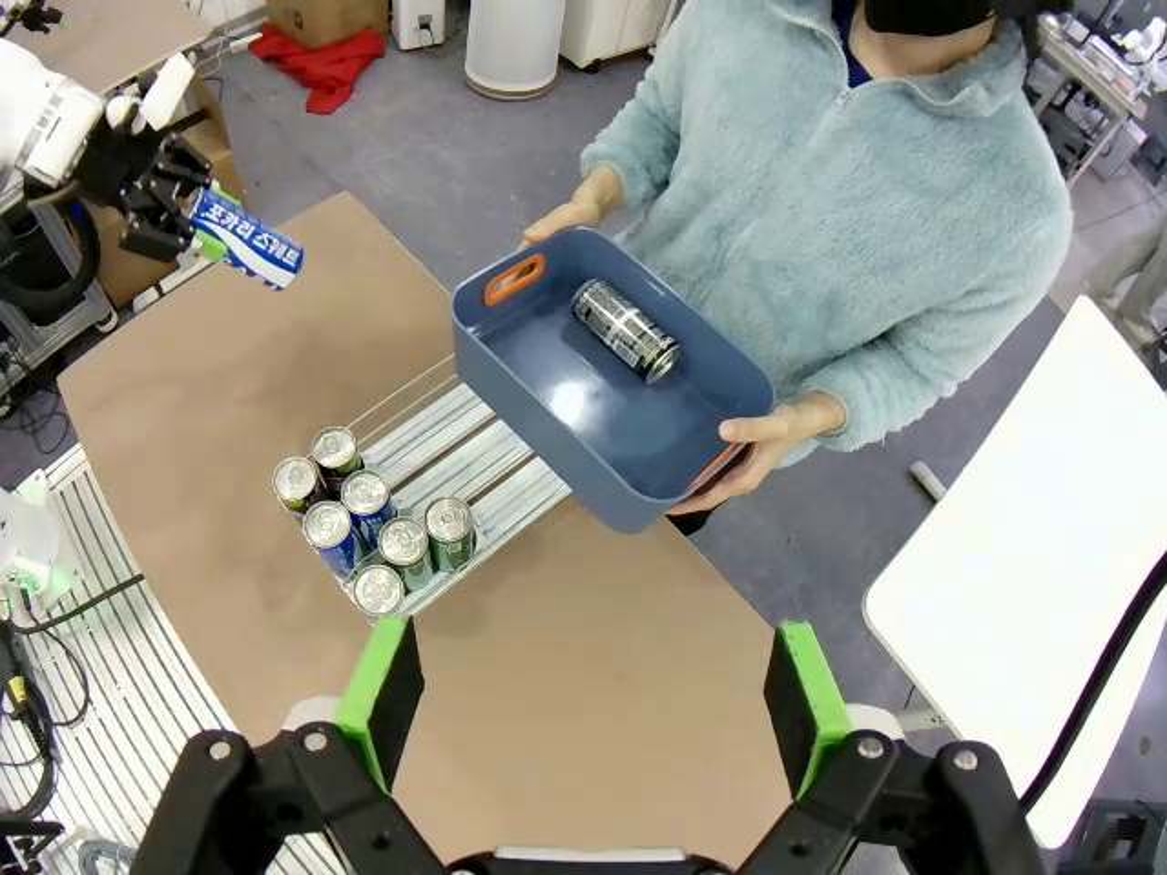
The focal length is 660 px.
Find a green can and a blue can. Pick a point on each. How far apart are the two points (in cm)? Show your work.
Green can: pixel (403, 542), depth ≈ 65.2 cm
Blue can: pixel (367, 500), depth ≈ 66.5 cm
Difference across the image ≈ 6.0 cm
Depth difference = 66.5 - 65.2 = 1.3 cm
Straight-line distance = sqrt(difference across the image^2 + depth difference^2) = sqrt(6.0^2 + 1.3^2) = 6.1 cm
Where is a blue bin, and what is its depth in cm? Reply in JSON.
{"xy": [633, 445], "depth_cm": 64.8}
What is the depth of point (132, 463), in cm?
77.5
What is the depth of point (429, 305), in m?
0.948
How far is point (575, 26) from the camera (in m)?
2.377
